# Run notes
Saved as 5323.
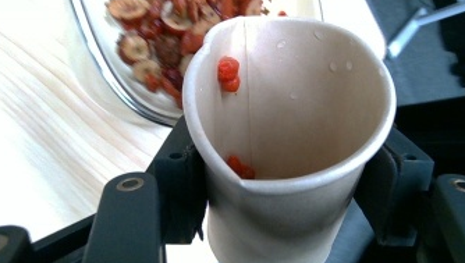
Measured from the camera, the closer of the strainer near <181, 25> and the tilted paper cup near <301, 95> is the tilted paper cup.
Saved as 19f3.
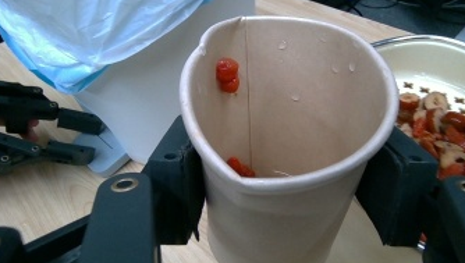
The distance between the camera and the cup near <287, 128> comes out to 14.5 cm.
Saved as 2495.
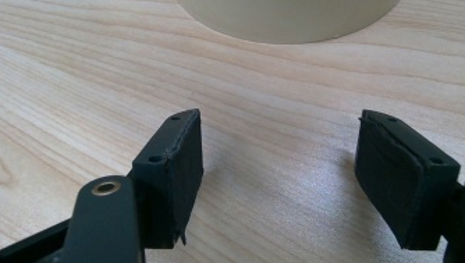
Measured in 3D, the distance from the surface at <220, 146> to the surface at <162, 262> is 4.3 cm.
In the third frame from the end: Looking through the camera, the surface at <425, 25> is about 168.7 cm away.
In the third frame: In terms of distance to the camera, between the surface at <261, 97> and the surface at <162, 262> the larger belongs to the surface at <261, 97>.
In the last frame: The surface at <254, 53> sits 13.6 cm from the camera.
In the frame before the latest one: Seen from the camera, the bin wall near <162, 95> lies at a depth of 24.4 cm.
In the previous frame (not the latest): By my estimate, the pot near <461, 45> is 19.2 cm from the camera.
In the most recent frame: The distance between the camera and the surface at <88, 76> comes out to 14.1 cm.
